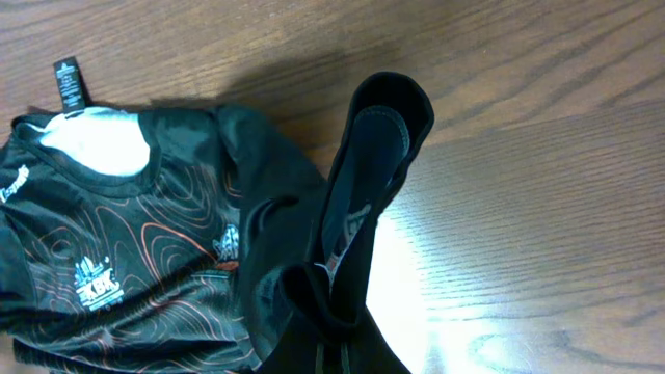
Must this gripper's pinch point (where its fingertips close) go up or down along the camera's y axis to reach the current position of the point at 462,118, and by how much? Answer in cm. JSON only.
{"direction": "up", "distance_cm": 8.7}

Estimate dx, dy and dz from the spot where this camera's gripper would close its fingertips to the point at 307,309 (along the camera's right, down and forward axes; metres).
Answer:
(-0.005, -0.007, -0.020)

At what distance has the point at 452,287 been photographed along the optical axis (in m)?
0.299

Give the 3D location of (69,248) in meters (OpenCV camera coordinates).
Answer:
(-0.308, 0.075, 0.395)

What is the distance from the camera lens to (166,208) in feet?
1.136

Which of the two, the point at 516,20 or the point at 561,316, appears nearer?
the point at 516,20

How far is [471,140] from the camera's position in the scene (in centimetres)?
26.6

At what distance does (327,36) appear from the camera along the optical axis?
27.3 cm

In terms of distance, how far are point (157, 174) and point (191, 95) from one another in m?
0.088

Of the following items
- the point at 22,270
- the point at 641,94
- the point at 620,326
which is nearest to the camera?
the point at 641,94

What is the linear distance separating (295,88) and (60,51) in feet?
0.831

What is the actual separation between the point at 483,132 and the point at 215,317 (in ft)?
1.021

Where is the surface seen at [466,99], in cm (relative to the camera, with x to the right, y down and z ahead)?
(10.6, -6.7, 26.0)

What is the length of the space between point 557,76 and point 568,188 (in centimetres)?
8.5

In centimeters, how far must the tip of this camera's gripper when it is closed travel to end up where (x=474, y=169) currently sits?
21.6

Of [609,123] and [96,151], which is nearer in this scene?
[609,123]

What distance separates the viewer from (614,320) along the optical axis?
0.272m

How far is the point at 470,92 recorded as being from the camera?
0.258m

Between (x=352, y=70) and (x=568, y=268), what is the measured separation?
0.238 m

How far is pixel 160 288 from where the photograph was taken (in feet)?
1.201

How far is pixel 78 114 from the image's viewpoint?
0.348 metres

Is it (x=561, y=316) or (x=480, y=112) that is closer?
(x=480, y=112)

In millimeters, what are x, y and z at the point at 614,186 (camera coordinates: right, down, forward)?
(213, 1, 249)

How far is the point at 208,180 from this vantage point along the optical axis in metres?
0.322

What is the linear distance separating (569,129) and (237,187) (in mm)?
277

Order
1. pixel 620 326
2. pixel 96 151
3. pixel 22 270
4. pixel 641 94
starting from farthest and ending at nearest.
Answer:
pixel 22 270 → pixel 96 151 → pixel 620 326 → pixel 641 94

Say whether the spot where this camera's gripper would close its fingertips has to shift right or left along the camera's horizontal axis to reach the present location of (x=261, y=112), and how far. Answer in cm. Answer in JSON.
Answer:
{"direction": "left", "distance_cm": 6.1}
